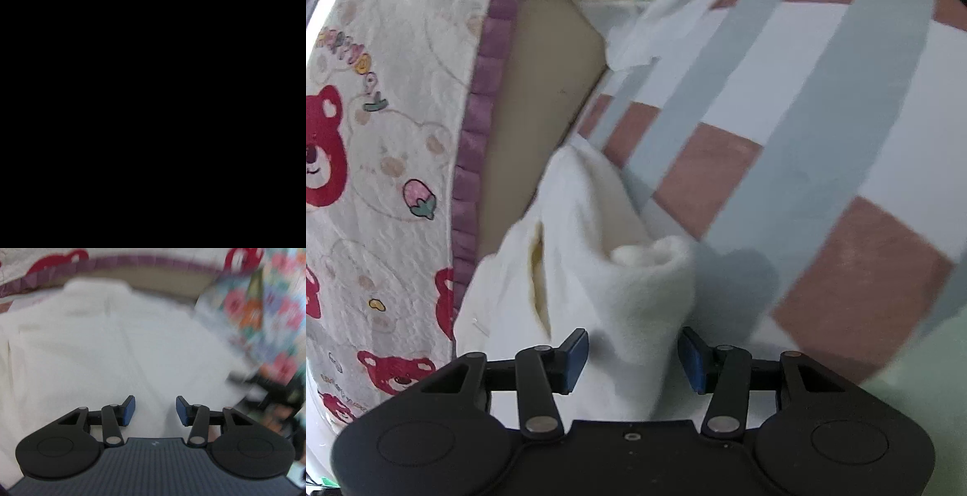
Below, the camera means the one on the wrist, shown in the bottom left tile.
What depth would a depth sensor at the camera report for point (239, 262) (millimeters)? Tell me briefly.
Looks like 352 mm.
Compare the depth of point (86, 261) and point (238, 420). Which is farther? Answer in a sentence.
Point (86, 261) is deeper.
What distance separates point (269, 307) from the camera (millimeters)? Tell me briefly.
About 459 mm from the camera.
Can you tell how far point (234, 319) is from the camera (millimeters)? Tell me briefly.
Roughly 536 mm.
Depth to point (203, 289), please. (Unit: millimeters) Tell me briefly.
Around 485 mm.
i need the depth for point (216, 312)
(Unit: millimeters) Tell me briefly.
Approximately 500 mm.
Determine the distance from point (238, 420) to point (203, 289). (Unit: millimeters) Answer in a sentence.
They're about 556 mm apart.
